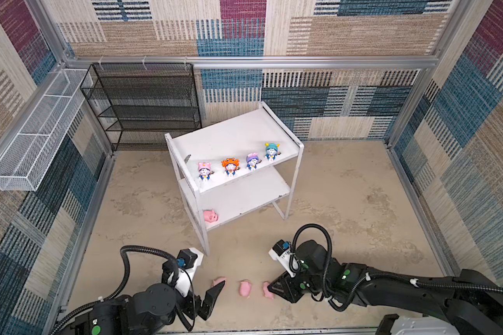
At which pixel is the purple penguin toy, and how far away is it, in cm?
(252, 159), 68.1 cm
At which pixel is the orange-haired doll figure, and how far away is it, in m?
(230, 165), 0.671 m
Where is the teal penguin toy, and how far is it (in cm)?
(271, 149), 70.1 cm
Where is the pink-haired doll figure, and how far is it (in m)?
(204, 171), 0.664 m
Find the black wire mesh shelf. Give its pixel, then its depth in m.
(136, 105), 1.119 m
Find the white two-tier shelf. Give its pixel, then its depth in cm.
(232, 166), 67.2 cm
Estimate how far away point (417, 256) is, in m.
0.921
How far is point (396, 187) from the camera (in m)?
1.101
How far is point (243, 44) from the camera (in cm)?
93.9
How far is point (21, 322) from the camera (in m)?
0.760
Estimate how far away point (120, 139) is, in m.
1.147
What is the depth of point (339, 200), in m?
1.059
